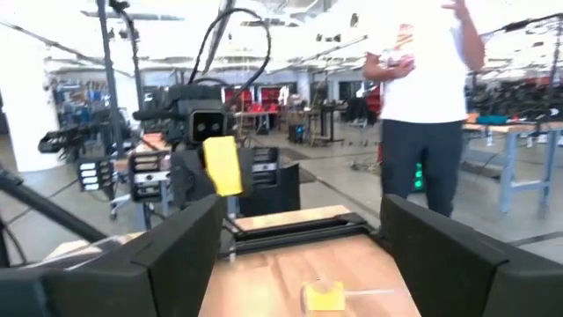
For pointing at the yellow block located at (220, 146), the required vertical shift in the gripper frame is down.
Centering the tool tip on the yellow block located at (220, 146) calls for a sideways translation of 0.07 metres left.
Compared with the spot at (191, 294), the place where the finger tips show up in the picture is higher.
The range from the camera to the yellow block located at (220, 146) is 0.29 metres.
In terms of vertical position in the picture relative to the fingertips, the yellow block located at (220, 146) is further up.
